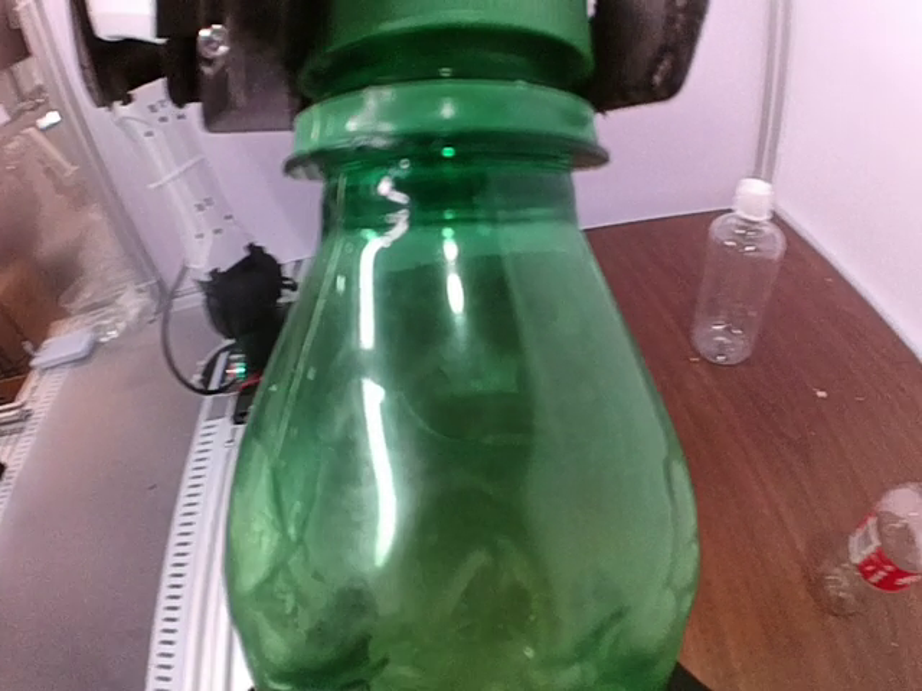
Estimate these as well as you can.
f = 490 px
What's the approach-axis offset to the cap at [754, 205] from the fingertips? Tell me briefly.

29.9 cm ahead.

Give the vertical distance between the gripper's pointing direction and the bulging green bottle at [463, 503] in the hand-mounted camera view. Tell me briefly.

Just 5.1 cm up.

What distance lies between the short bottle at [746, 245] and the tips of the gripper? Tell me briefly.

Roughly 38.1 cm.

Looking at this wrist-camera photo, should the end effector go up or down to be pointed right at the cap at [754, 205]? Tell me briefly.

Shift up.

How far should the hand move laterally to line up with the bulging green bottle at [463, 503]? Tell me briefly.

0.2 cm left to line up with the bulging green bottle at [463, 503].

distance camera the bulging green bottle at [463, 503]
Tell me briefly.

Around 5.0 cm.

